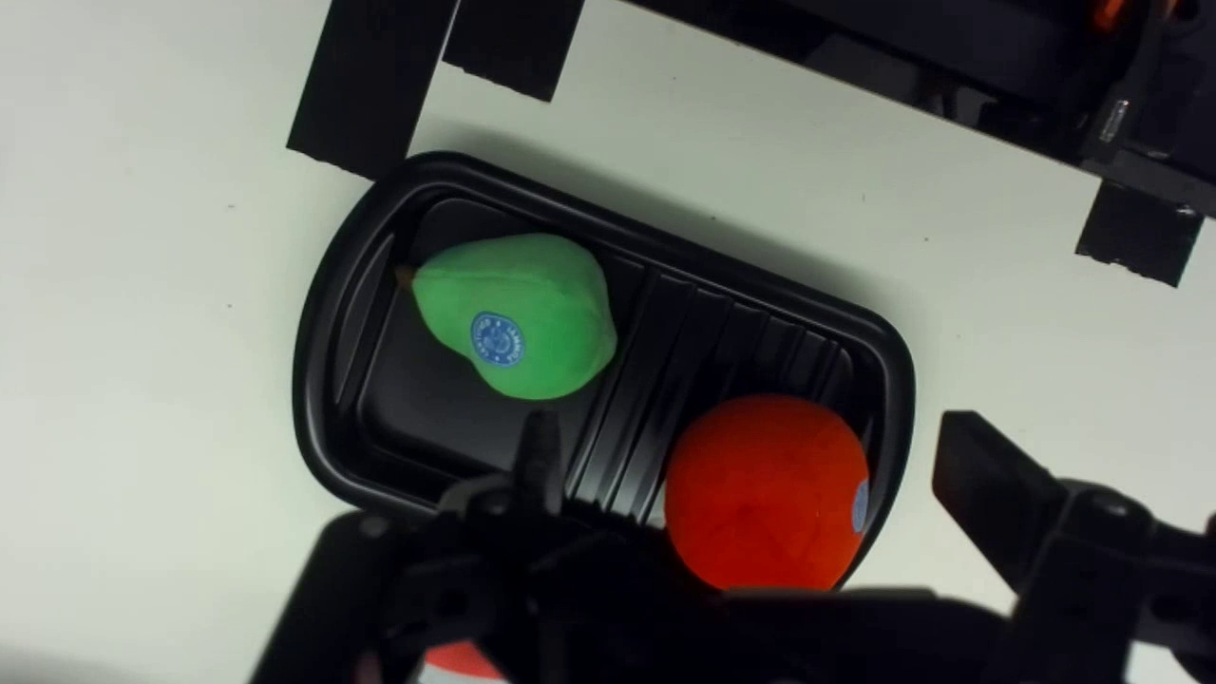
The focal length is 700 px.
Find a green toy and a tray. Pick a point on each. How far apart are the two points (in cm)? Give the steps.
Green toy: pixel (518, 319), depth ≈ 25.1 cm
Tray: pixel (313, 380), depth ≈ 29.5 cm
Offset across the image ≈ 9.6 cm
Depth offset = 29.5 - 25.1 = 4.4 cm
Total distance = sqrt(offset across the image^2 + depth offset^2) = sqrt(9.6^2 + 4.4^2) = 10.6 cm
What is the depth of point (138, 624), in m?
0.332
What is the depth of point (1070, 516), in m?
0.111
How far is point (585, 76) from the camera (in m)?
0.302
